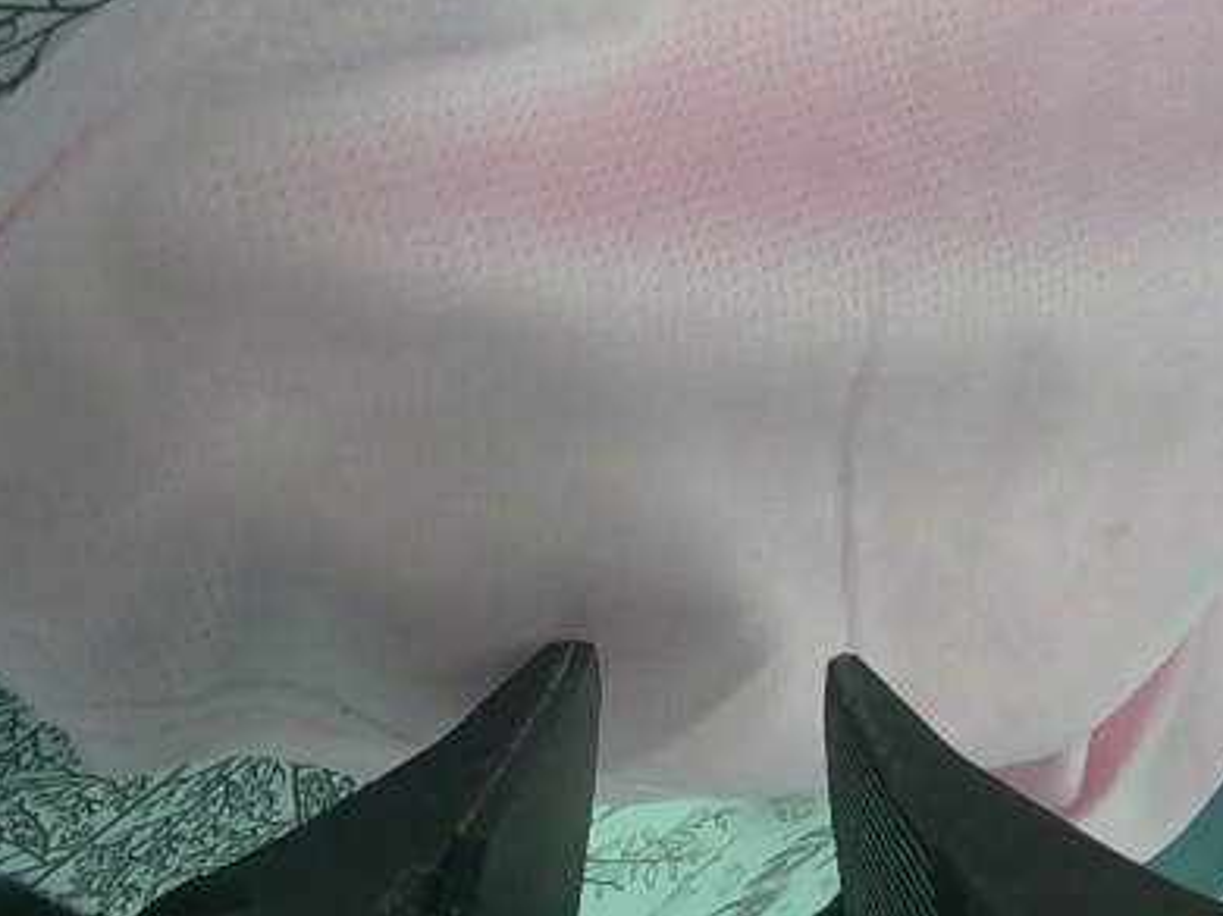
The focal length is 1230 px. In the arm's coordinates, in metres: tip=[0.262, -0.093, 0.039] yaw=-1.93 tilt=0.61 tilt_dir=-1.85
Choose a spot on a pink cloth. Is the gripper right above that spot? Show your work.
Pink cloth: at (725, 221)
Going straight down, the gripper lands at: (656, 624)
Offset right in the picture: about 0.014 m
Offset up in the picture: about 0.051 m
Picture right, in the arm's axes = (cos(yaw), sin(yaw)) = (cos(-1.93), sin(-1.93)) = (-0.352, -0.936)
Picture up, in the arm's axes = (-sin(yaw), cos(yaw)) = (0.936, -0.352)
Move = offset right * picture right + offset up * picture up = 0.014 * (-0.352, -0.936) + 0.051 * (0.936, -0.352) = (0.043, -0.031) m
New position = tip + move = (0.262, -0.093) + (0.043, -0.031) = (0.305, -0.124) m
Distance to move = sqrt(0.043^2 + (-0.031)^2) = 0.053 m
Lined up (within 0.02 m)? 0.053 >= 0.02, so no
